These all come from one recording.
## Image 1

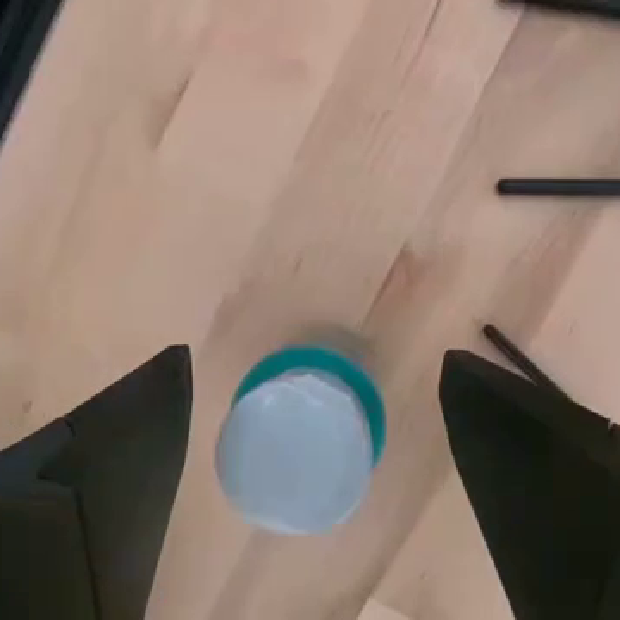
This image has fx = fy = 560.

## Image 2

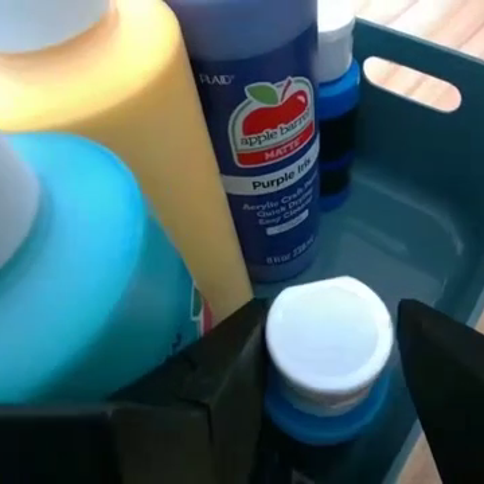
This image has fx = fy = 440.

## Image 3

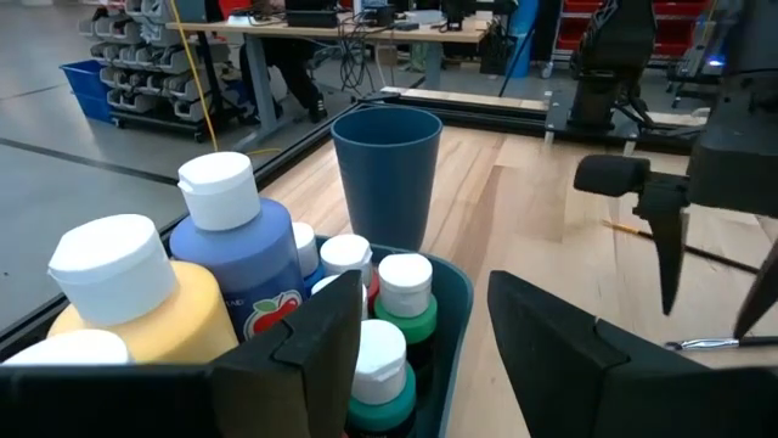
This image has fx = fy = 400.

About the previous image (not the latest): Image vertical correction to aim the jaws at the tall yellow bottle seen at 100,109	up
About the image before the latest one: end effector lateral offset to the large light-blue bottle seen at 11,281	left: 4.3 cm
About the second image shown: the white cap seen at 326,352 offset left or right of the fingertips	left: 0.4 cm
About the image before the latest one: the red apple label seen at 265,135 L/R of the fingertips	left
